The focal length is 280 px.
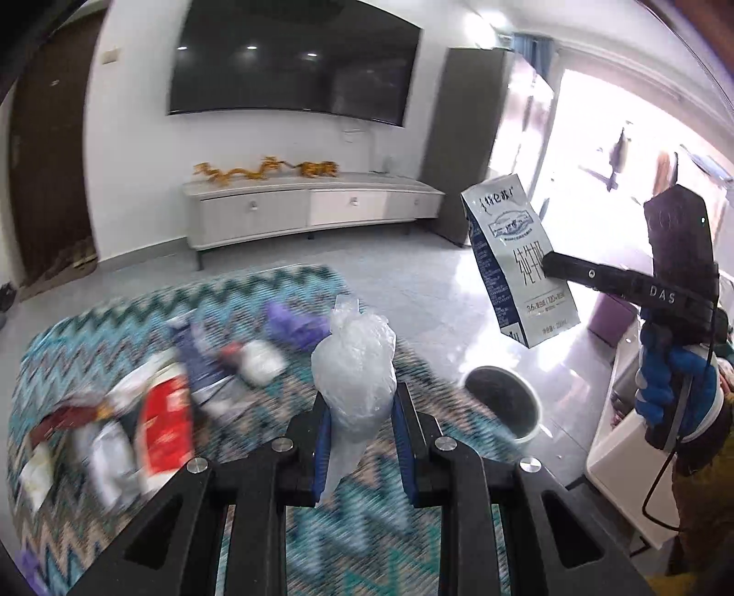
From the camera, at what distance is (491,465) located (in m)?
0.070

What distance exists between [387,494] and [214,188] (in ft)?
4.594

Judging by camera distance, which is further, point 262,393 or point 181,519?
point 262,393

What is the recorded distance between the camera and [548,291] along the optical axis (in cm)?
17.1

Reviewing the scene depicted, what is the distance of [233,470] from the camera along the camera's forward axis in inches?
2.69

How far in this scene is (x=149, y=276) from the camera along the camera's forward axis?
1148 millimetres

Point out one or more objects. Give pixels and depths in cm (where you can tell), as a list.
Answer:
- golden dragon ornament (266, 169): 132.4 cm
- crumpled clear plastic bag (353, 361)
- large dark television (293, 63)
- low white cabinet (312, 211): 148.8 cm
- zigzag rug (285, 293): 42.5 cm
- round white bin (502, 404): 69.3 cm

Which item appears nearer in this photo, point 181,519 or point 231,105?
point 181,519

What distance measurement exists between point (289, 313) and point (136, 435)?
0.236 metres

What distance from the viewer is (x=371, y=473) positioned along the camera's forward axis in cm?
23.4

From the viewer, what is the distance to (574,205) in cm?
285.9

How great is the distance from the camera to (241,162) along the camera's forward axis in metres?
1.278

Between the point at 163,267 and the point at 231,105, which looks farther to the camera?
the point at 163,267

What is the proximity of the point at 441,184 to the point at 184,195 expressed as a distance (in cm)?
184.4

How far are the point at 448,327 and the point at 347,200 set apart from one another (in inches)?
37.58

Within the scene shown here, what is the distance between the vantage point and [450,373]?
100.3cm

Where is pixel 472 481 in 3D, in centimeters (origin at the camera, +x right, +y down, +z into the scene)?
(2.9, 4.2, 6.1)

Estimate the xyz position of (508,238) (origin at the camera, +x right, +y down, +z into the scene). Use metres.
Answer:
(0.106, -0.059, 0.180)
